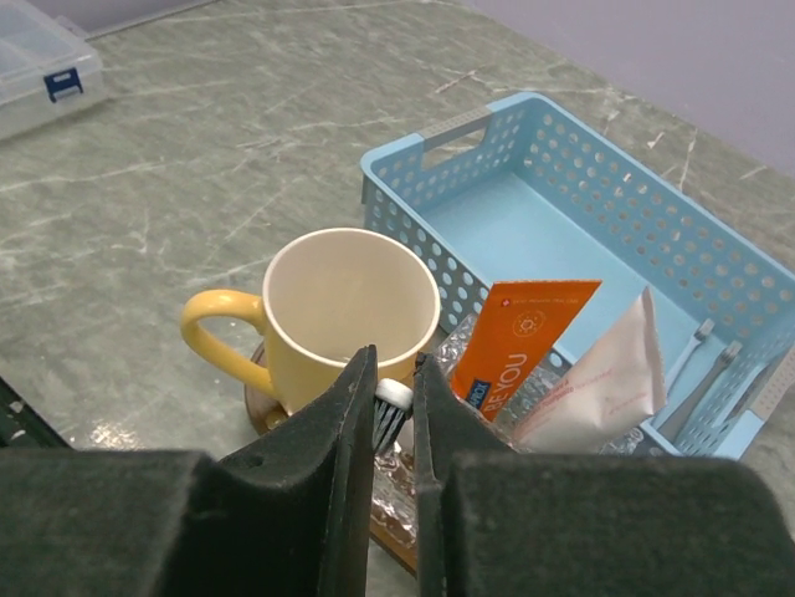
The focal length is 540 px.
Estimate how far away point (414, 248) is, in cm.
37.3
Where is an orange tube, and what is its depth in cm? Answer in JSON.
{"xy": [529, 311], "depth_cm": 21.2}
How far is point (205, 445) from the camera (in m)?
0.317
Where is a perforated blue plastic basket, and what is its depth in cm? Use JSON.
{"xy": [540, 208], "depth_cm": 50.9}
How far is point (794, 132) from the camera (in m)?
0.621
